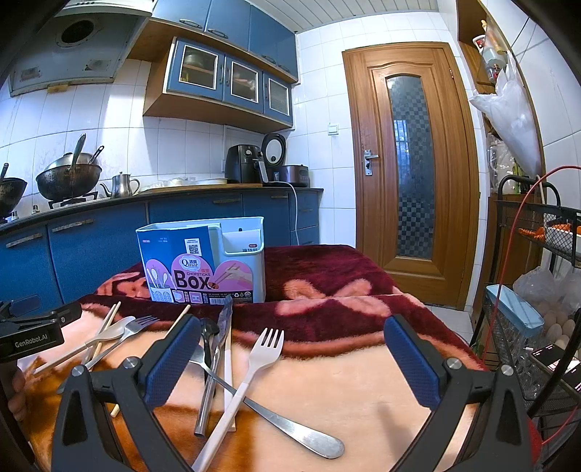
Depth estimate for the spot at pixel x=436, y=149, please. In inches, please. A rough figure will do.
43
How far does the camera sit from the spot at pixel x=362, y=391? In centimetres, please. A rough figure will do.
13
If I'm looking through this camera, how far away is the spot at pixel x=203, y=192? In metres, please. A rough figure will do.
0.82
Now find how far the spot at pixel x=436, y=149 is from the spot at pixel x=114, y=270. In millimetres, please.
1736
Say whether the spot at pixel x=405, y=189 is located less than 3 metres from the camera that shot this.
Yes.
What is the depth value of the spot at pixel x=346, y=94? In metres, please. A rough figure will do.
1.30
